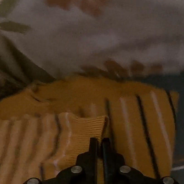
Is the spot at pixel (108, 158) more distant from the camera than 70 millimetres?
yes
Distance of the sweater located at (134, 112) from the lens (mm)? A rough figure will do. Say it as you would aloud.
one hundred sixty-nine millimetres
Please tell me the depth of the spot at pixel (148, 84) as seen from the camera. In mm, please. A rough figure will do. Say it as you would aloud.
two hundred eighteen millimetres
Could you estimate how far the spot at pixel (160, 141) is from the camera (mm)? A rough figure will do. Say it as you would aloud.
one hundred thirty-four millimetres
